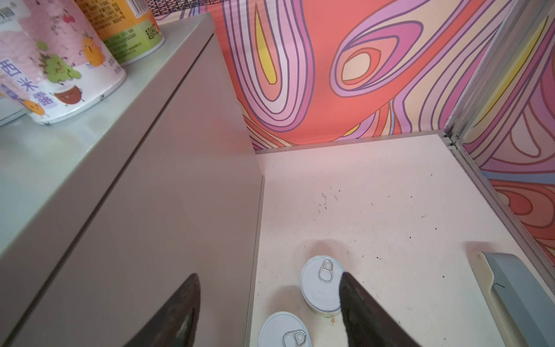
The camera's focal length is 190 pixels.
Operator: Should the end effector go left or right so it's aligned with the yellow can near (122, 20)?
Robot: left
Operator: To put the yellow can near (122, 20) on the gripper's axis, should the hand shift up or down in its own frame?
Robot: up
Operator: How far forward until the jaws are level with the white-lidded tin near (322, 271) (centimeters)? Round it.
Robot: 15 centimeters
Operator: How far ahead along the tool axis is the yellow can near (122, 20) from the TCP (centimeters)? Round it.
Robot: 15 centimeters
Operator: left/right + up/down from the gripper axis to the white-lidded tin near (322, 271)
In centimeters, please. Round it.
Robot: 9 centimeters to the right / 18 centimeters down
